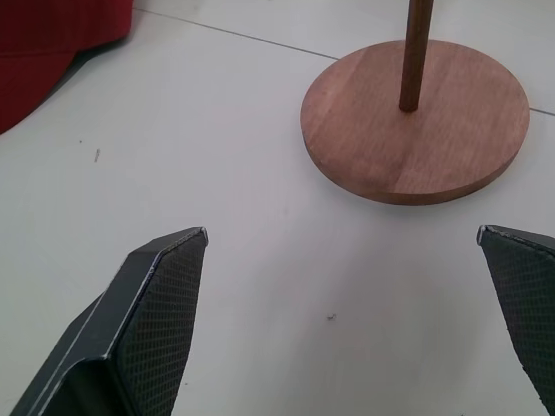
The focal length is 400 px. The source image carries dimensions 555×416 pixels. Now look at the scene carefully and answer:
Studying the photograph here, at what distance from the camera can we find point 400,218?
8.59 inches

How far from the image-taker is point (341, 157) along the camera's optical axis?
23.7 centimetres

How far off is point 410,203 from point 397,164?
0.024m

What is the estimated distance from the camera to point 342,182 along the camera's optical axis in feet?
0.762

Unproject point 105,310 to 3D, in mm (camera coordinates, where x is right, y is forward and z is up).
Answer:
(-28, 64, -16)

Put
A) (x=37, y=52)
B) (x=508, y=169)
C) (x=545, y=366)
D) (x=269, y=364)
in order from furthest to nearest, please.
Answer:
(x=37, y=52), (x=508, y=169), (x=269, y=364), (x=545, y=366)

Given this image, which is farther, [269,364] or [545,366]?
[269,364]

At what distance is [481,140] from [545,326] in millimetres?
177

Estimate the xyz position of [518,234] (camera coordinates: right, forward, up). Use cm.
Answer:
(5.4, 8.7, -0.6)

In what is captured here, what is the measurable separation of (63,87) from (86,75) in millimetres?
23

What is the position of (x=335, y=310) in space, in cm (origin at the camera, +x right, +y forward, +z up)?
(2.8, 18.7, -4.9)

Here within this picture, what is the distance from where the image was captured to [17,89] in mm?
343

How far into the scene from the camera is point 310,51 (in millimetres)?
322

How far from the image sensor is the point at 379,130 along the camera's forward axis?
24.4cm

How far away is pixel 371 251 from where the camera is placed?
0.681ft

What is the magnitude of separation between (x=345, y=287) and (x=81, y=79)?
1.028 ft

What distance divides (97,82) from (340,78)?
8.69 inches

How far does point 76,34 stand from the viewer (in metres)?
0.355

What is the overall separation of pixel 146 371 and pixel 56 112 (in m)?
0.342

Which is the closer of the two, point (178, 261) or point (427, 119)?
point (178, 261)

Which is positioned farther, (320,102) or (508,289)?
(320,102)

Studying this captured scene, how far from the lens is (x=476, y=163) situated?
21.7 centimetres

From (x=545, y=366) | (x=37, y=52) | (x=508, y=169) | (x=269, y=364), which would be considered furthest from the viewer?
(x=37, y=52)
